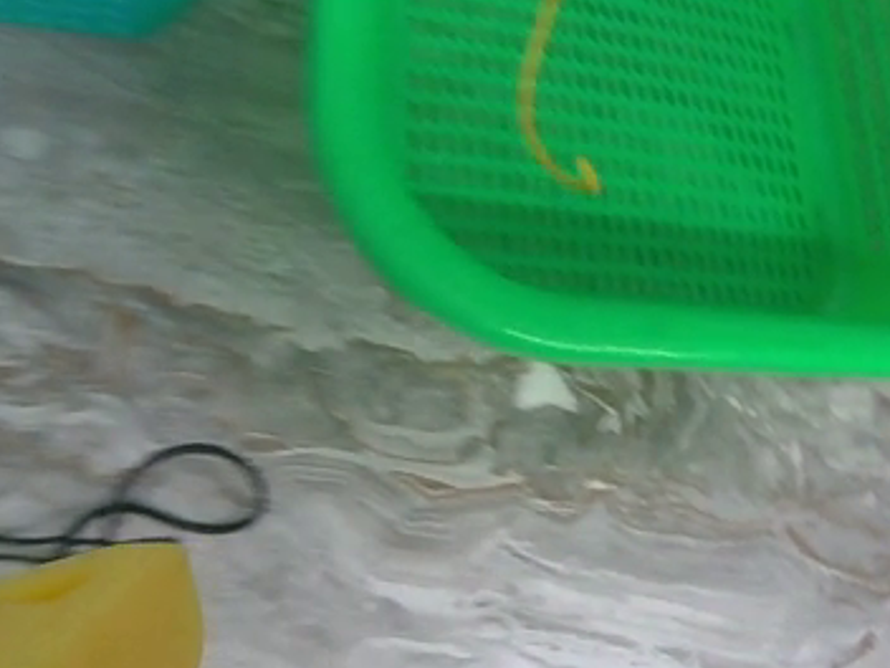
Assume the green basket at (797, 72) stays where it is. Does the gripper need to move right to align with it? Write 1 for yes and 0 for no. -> 1
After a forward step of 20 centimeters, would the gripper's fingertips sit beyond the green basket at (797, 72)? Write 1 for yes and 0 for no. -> 0
